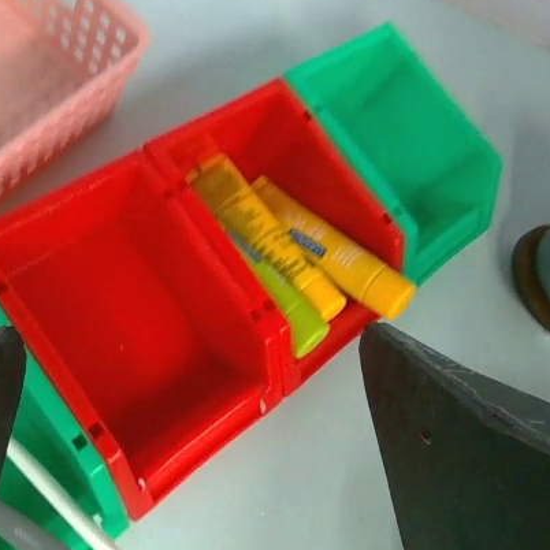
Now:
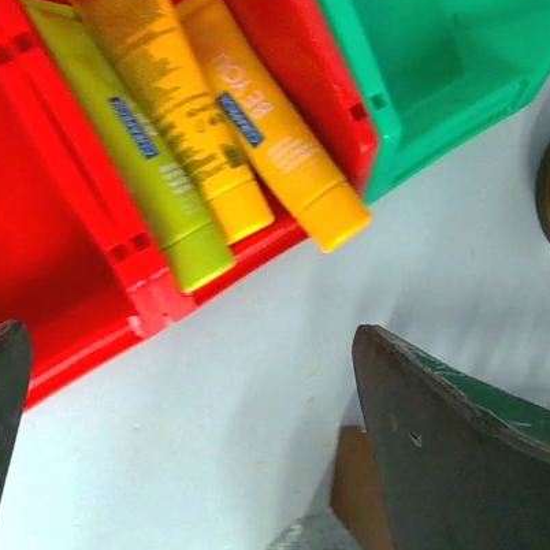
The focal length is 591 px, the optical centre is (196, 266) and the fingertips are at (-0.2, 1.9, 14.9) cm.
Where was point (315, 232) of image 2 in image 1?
[377, 305]
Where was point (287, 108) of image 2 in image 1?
[335, 231]
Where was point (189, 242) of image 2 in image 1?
[296, 313]
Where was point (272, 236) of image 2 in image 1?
[347, 319]
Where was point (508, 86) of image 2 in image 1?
[470, 215]
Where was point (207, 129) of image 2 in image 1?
[288, 246]
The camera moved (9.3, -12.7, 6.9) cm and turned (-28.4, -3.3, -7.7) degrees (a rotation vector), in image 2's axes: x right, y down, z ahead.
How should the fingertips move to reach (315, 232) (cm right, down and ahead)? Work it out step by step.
Same point in image 1: (377, 305)
Lens distortion: small
With the camera's turn undone = (377, 305) rotated by (28.4, 3.3, 7.7) degrees = (447, 24)
Shift in y = 24 - 232 = -208 px
Pixels from centre = 24 - 266 = -242 px
Depth = (focal length × move down - pixels from centre × move ahead) / shift = (591 × (-12.7) - (-242) × 6.9) / (-208) = (-7505.7 - (-1669.8)) / (-208) = -5835.9 / (-208) = 28.1 cm
Right of the camera = (x - centre x) × depth / focal length = (315 - 196) × 28.1 / 591 = 5.7 cm
Down from the camera = (y - centre y) × depth / focal length = (232 - 266) × 28.1 / 591 = -1.6 cm
Offset = (right, down, depth) - fingertips = (5.7, -1.6, 28.1) - (-0.2, 1.9, 14.9) = (5.9, -3.5, 13.2) cm
Would the fingertips close on that exact spot? no
